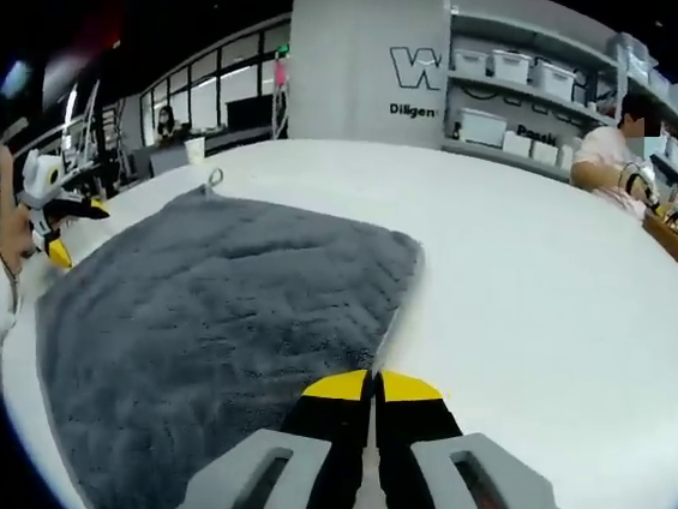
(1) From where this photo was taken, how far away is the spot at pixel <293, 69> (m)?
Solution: 2.226
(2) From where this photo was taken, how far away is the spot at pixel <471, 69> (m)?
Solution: 1.385
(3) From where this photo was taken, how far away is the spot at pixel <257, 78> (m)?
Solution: 3.133
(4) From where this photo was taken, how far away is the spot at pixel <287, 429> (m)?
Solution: 0.062
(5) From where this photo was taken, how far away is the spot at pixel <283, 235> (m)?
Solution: 0.220
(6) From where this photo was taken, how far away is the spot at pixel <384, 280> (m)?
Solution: 0.173
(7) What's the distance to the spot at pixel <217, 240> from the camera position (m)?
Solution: 0.223
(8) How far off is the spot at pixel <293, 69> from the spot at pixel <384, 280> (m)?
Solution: 2.964
